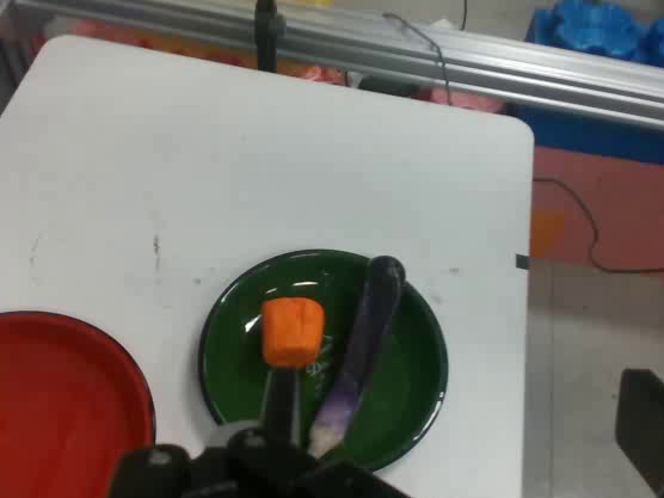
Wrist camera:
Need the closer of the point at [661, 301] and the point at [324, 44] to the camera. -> the point at [324, 44]
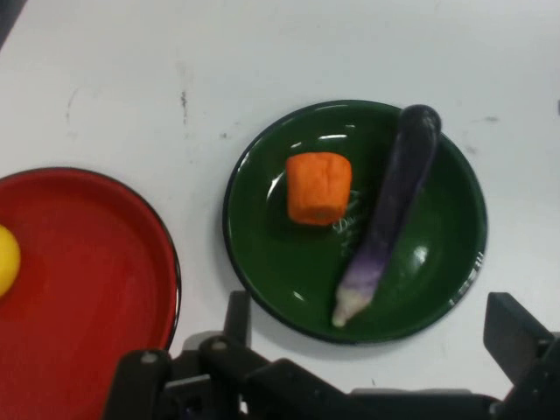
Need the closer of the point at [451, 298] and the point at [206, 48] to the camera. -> the point at [451, 298]
